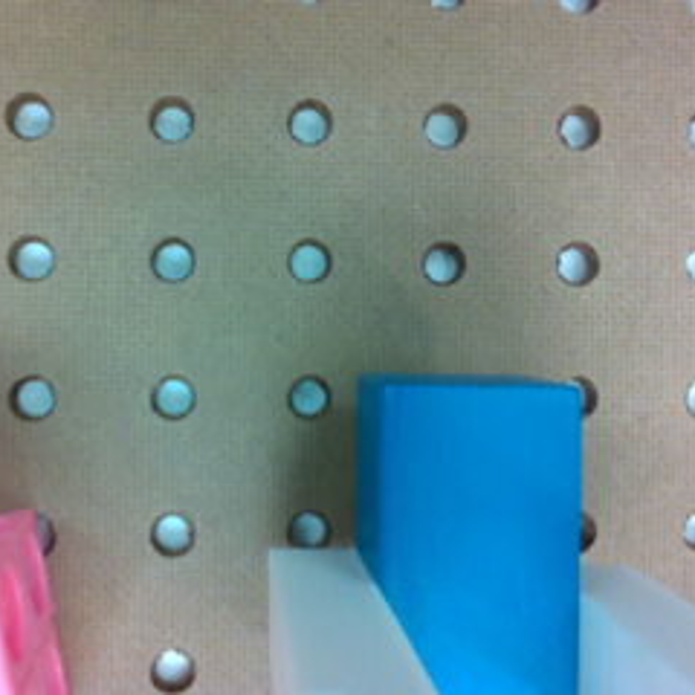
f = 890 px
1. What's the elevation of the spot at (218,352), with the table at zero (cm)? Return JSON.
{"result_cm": 0.0}
